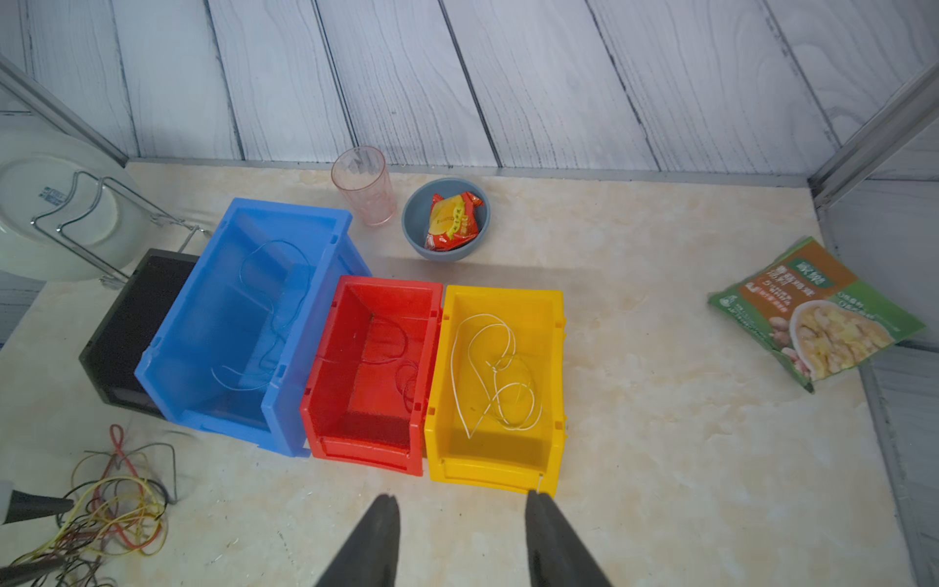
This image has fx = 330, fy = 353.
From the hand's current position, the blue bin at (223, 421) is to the left.
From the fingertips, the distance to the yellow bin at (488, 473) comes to 23.3 centimetres.
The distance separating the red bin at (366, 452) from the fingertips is 26.4 centimetres.
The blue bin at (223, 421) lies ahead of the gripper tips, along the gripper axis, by 19.5 centimetres.
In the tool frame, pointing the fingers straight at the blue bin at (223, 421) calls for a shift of 25.2 centimetres left and 16.0 centimetres down.
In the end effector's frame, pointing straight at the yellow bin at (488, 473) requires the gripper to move down.
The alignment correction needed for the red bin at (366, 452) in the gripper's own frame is 9.9 centimetres left and 17.4 centimetres down.
